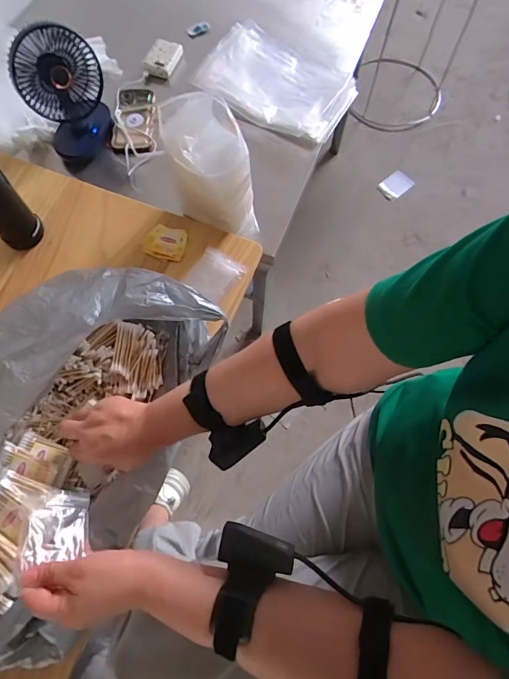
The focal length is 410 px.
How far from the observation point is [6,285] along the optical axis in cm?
69.2

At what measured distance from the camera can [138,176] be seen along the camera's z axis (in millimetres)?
879

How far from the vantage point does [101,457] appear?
0.492 meters

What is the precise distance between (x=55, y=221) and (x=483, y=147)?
4.834ft

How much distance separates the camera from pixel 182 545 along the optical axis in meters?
0.603

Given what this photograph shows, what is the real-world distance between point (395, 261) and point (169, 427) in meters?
1.098

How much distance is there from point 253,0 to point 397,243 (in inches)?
32.65

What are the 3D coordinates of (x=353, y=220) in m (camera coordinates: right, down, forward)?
(0.338, -0.408, 1.407)

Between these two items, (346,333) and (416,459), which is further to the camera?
(416,459)

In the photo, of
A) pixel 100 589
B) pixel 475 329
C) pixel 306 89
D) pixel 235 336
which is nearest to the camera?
pixel 475 329

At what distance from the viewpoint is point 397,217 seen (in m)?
1.406

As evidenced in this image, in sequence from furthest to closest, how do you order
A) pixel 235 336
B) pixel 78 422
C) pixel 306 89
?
pixel 235 336
pixel 306 89
pixel 78 422

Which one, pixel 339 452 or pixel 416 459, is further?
pixel 339 452

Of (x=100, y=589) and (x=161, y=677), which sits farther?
(x=161, y=677)

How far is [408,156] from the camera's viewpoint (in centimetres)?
148.1

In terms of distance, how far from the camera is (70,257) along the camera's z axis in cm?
71.8

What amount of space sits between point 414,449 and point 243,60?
2.999 feet

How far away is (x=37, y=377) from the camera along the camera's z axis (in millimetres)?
509

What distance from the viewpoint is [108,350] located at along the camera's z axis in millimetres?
561

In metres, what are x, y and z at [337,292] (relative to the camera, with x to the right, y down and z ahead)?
(0.270, -0.151, 1.330)

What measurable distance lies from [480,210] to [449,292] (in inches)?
50.72

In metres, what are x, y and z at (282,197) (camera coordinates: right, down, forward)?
(0.056, -0.284, 0.821)

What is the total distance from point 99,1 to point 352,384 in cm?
129.6
